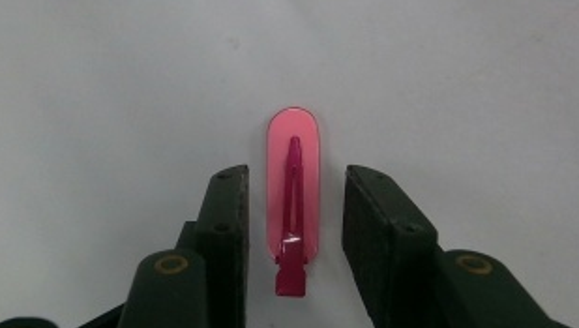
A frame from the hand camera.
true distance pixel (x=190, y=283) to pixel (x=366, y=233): 1.5 inches
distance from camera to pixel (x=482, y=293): 2.5 inches
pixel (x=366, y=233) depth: 3.3 inches
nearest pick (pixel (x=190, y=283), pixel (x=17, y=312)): pixel (x=190, y=283)
